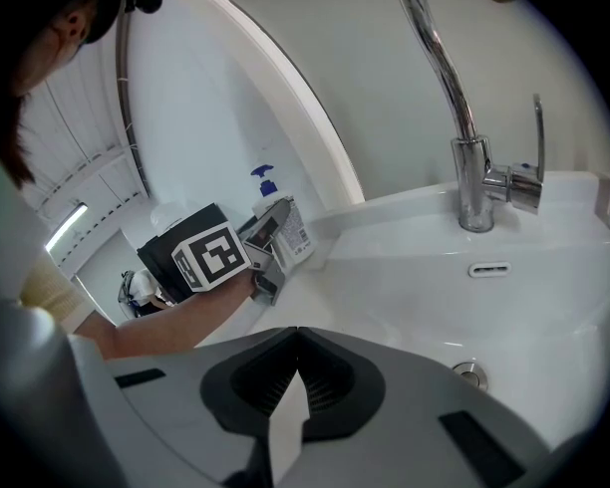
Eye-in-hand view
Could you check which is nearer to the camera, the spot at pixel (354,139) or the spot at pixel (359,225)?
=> The spot at pixel (359,225).
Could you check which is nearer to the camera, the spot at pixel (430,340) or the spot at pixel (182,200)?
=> The spot at pixel (430,340).
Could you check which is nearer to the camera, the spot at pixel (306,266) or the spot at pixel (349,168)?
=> The spot at pixel (306,266).
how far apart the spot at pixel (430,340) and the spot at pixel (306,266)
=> 9.1 in.
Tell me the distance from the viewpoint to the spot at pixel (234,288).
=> 8.5 in.
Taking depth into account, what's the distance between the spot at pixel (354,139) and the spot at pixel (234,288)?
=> 16.7 in.
